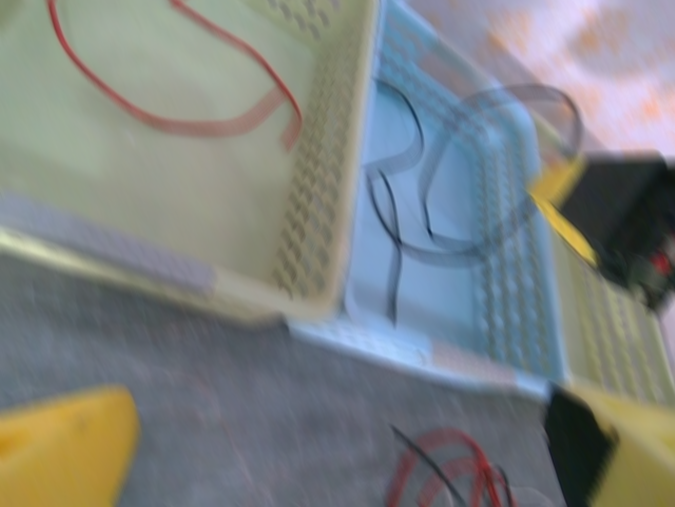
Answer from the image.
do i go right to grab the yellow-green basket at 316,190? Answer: No
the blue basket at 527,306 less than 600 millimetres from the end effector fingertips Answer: Yes
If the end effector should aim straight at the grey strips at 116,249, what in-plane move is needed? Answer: Left by 85 millimetres; up by 4 millimetres
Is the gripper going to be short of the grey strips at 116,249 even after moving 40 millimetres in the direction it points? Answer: Yes
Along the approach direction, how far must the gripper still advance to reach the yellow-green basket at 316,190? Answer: 193 millimetres
